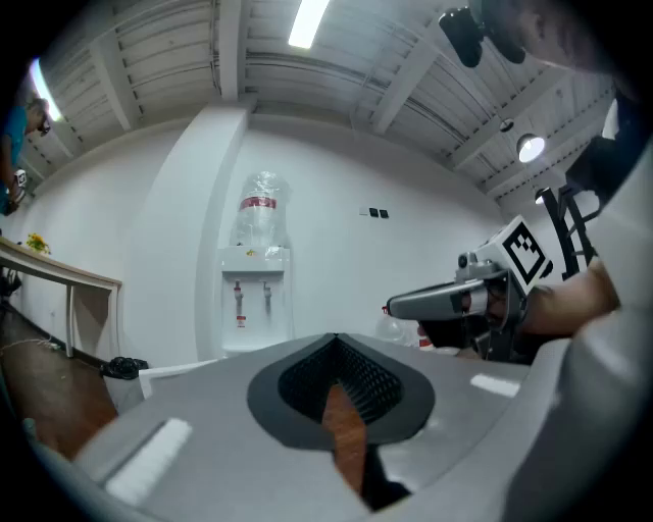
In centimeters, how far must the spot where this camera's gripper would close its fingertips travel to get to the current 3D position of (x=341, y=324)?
104.3

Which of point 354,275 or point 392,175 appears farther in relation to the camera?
point 392,175

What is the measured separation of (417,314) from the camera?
0.470ft

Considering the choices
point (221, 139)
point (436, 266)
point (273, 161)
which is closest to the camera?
point (221, 139)

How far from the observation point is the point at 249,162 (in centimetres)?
120.5

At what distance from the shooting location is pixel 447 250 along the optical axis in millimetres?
1681

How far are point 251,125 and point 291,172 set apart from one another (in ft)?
3.111

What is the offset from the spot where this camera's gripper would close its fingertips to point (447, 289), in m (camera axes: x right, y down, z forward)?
(0.111, -0.023, 0.022)

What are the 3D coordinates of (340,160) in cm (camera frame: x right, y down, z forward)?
(11.8, -108.9, 153.2)

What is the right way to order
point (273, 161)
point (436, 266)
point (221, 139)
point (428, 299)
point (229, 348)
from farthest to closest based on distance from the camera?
point (436, 266), point (273, 161), point (221, 139), point (229, 348), point (428, 299)

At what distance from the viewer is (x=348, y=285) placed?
3.803 ft

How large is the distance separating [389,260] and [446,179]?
7.881 ft

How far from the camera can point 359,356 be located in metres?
0.076

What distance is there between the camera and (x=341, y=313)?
1.082m

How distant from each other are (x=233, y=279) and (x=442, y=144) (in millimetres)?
3833

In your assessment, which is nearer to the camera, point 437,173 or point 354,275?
point 354,275

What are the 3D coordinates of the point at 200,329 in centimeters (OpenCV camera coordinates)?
(-68.0, 37.7, 62.6)

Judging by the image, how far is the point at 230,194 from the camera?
1070 mm

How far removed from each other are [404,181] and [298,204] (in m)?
1.466

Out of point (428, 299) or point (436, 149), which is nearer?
point (428, 299)

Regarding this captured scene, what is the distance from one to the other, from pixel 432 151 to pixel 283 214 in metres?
3.388

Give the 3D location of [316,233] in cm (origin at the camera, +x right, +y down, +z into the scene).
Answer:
(-10.1, -19.6, 120.2)

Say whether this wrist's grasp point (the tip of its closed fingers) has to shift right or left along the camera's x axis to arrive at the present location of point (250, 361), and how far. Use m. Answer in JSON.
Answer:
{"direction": "left", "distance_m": 0.048}

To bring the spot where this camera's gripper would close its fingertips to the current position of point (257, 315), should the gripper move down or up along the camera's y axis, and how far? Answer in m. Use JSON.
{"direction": "down", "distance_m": 0.171}

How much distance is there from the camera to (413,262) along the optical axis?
143.3 centimetres

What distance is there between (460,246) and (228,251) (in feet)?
8.638

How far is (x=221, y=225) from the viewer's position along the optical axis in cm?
98.6
